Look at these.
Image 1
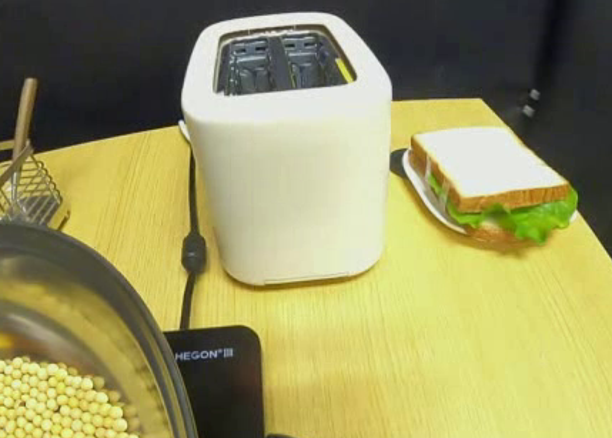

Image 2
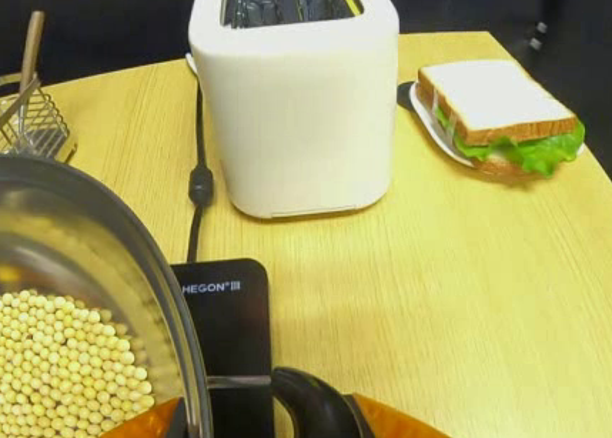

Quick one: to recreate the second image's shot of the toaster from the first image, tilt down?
yes
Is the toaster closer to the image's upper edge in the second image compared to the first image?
yes
